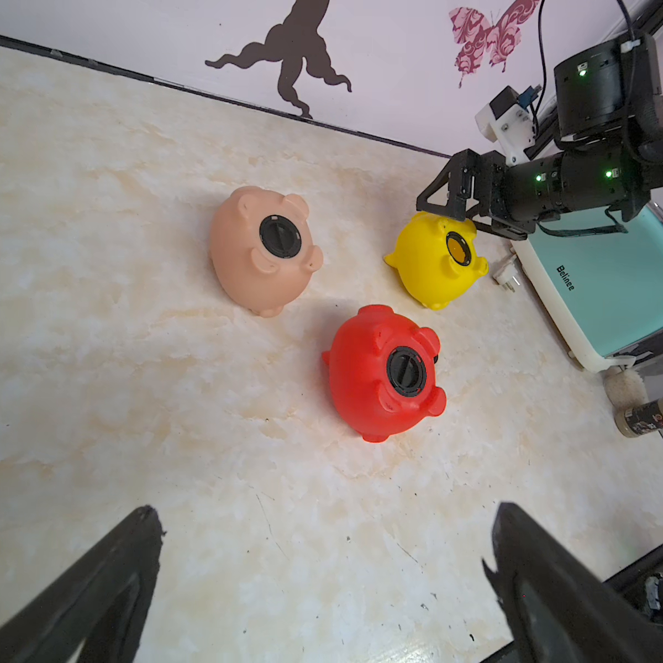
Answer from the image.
1. Estimate how far the yellow piggy bank sits to the left or right of the gripper tips. Measure in mm.
Right: 140 millimeters
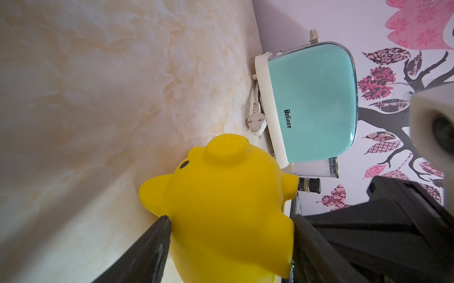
2. Estimate how far the yellow piggy bank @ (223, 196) sits to the left or right of the gripper tips. Measure in mm.
Left: 3 millimeters
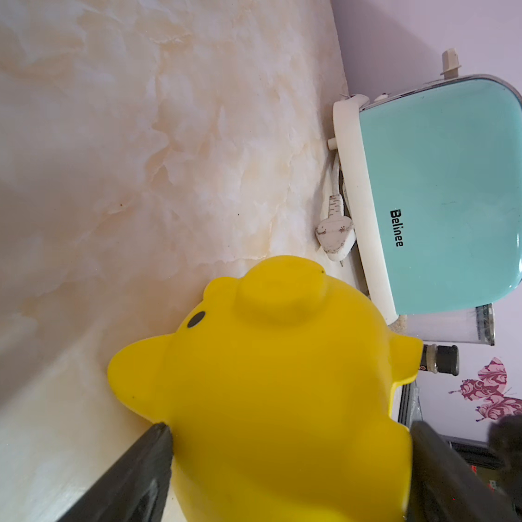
3. Estimate how far the mint-green toaster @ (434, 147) sits to the left or right of the gripper tips. Measure in mm.
Right: 160 millimeters
